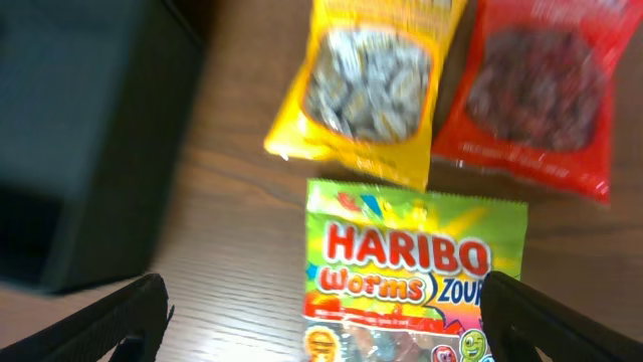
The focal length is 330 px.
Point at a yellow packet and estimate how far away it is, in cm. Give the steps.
Location: (356, 114)
Endpoints: (303, 64), (436, 93)
Span in the image = sqrt((436 - 303)**2 + (93 - 64)**2) = 136 px
Physical span ~ 9.2 cm
Distance = focal length * physical span / span in the image = 330 * 9.2 / 136 = 22.3 cm
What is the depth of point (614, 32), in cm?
20.7
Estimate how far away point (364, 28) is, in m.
0.22
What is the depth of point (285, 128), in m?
0.22
